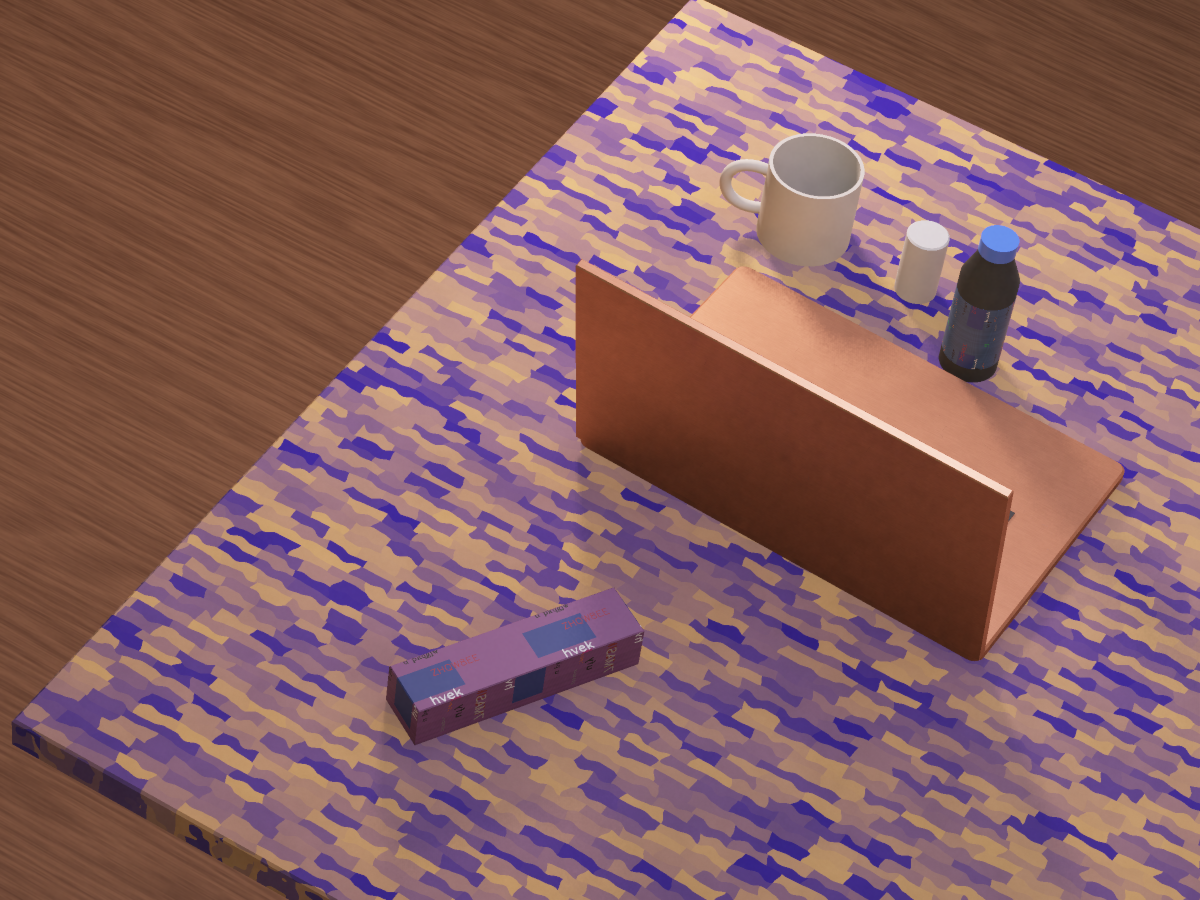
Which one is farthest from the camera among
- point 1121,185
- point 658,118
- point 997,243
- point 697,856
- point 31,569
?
point 1121,185

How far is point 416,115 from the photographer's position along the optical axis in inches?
166.36

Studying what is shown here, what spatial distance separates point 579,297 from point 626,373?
0.249ft

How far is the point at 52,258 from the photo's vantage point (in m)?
3.999

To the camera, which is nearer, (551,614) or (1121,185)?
(551,614)

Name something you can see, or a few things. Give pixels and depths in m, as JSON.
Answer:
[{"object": "laptop", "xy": [834, 453], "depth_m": 2.545}, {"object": "bottle", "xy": [982, 307], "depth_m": 2.786}]

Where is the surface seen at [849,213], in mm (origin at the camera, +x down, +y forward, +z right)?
(-192, 2892, 202)

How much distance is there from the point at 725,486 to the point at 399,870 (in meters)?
0.407

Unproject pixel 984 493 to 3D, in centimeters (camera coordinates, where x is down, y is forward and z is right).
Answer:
(3.0, 246.8, 26.6)

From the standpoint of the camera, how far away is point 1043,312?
291.1 cm

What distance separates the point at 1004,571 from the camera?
269.7cm

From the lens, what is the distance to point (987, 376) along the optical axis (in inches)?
112.13

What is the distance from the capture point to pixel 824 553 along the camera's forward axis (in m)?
2.657

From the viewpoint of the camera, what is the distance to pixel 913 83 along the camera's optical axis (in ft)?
14.313

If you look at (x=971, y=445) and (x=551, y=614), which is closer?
(x=551, y=614)

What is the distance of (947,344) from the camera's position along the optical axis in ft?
9.303

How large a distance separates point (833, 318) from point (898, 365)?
0.069 m

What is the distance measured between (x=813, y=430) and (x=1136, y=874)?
0.389 metres
